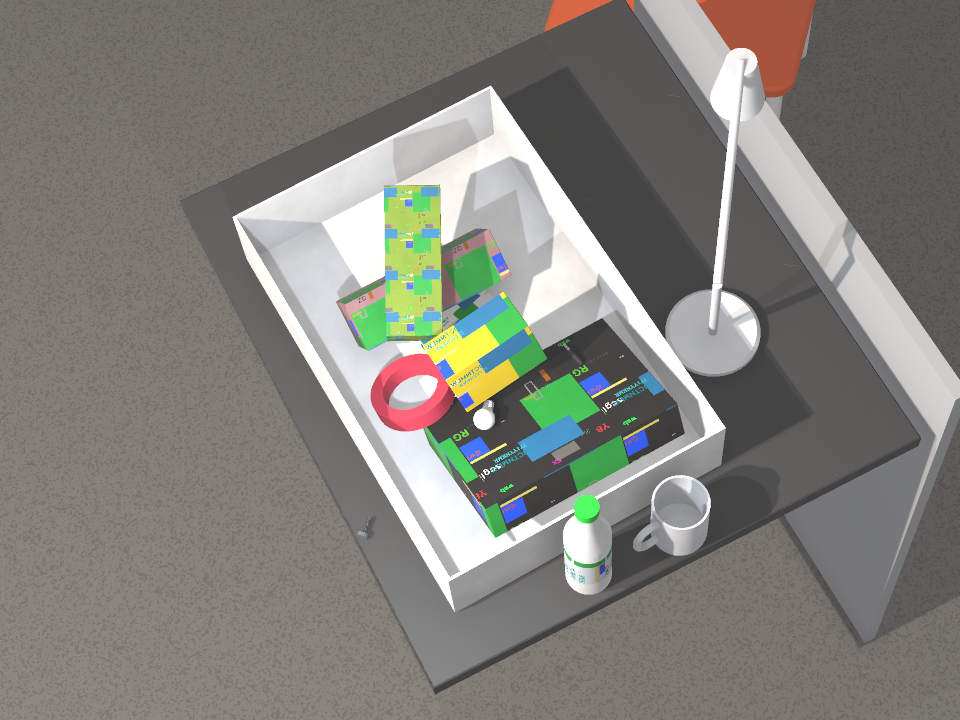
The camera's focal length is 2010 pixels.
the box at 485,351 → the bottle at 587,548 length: 0.9 ft.
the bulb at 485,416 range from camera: 8.4 ft.
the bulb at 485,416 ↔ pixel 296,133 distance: 5.0 ft.
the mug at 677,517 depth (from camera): 8.6 ft.
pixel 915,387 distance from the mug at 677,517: 1.2 ft.
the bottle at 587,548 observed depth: 8.0 ft.
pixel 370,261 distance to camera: 9.2 ft.
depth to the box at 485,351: 8.3 ft.
